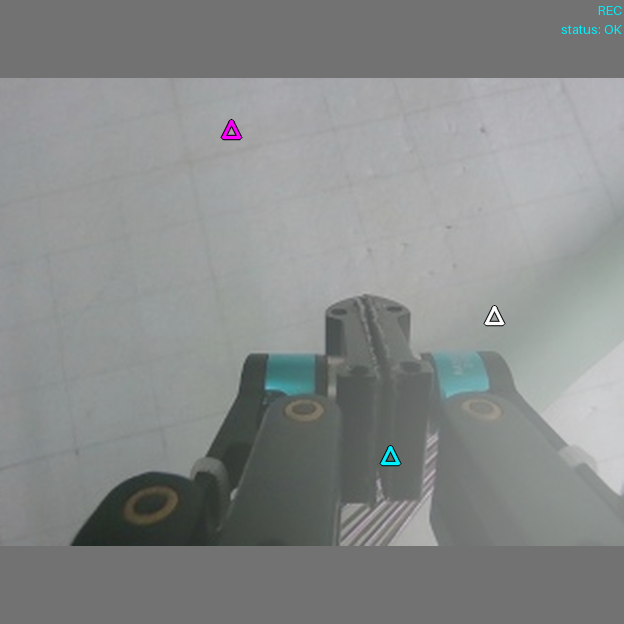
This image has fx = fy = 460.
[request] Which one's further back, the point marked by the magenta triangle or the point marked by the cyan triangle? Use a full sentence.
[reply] Comparing the point marked by the cyan triangle and the point marked by the magenta triangle, the more distant object is the point marked by the magenta triangle.
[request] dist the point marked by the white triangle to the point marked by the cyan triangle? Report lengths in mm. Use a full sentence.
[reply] Going straight from the point marked by the white triangle to the point marked by the cyan triangle covers 72mm.
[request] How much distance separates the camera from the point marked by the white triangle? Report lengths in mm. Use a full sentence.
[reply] Along the camera's viewing axis, the point marked by the white triangle is 132mm out.
